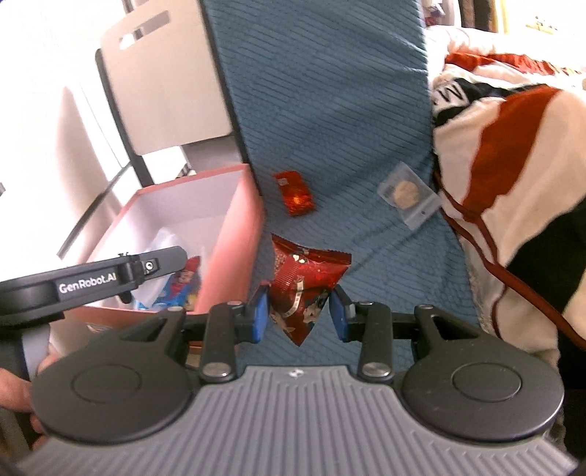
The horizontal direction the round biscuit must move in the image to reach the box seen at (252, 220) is left.
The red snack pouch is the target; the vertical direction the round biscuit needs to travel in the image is down.
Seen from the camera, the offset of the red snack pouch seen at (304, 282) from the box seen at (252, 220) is 0.088 m right, 0.040 m down and 0.375 m back.
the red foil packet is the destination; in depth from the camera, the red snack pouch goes farther
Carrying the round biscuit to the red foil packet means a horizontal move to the left in the frame.
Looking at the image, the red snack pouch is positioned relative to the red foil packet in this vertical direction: down.
